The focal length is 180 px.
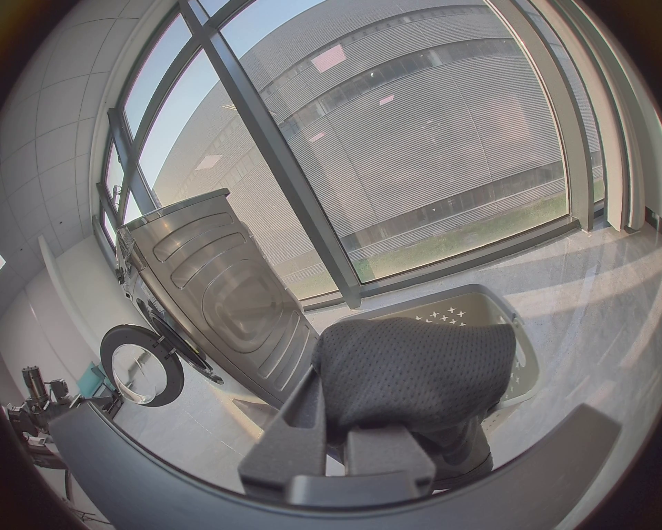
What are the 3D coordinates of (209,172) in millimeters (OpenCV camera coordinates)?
(-776, -585, 921)

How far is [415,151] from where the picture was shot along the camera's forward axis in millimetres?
679

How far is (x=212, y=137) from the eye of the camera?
797 mm

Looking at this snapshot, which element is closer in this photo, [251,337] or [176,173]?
[251,337]

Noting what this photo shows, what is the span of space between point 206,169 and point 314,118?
0.756 metres

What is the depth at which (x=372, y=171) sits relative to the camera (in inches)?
30.66

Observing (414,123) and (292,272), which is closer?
(414,123)

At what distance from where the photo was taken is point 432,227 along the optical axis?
839mm

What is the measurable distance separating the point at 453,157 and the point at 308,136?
2.272 ft

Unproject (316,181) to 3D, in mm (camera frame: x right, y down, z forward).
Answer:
(-81, -428, 873)

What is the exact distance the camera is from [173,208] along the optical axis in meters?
0.392

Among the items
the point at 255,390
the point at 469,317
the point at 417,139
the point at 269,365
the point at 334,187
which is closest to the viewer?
the point at 469,317

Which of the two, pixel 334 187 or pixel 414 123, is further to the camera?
pixel 334 187

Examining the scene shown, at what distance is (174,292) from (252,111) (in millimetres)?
799

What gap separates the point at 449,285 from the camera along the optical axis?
78.5 cm

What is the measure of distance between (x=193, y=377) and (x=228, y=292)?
4.248 ft

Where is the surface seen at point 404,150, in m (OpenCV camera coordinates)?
(0.328, -0.511, 0.691)

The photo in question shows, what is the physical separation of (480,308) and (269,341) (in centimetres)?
61.2

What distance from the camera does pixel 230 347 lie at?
0.440 meters

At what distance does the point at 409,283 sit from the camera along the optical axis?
3.050 ft

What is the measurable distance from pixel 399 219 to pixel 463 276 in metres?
0.437

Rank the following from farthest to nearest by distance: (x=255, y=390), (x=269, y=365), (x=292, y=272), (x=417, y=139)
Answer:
1. (x=292, y=272)
2. (x=417, y=139)
3. (x=269, y=365)
4. (x=255, y=390)

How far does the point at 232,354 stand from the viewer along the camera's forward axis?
437mm
